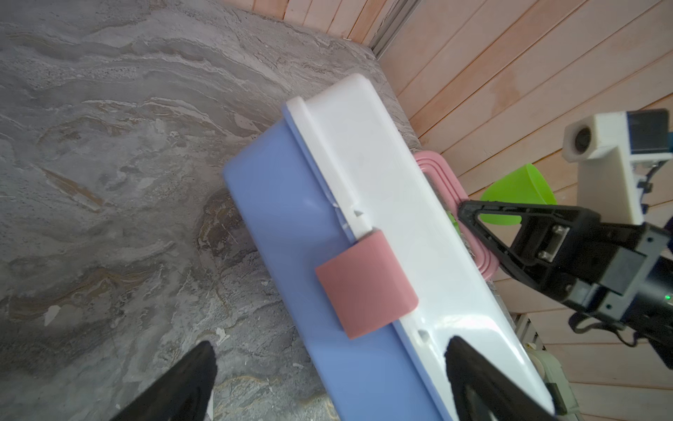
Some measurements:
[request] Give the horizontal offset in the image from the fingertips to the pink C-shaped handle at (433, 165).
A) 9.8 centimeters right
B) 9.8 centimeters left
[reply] A
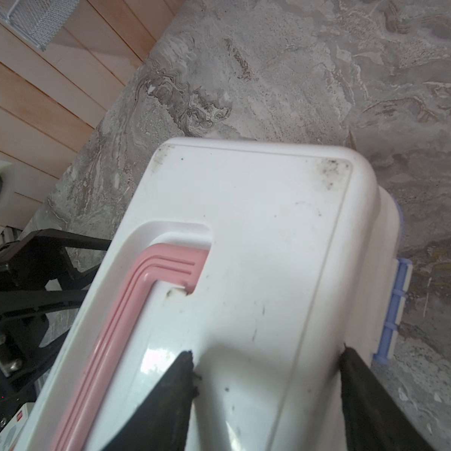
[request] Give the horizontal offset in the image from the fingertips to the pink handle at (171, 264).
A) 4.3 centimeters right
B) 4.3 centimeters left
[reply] B
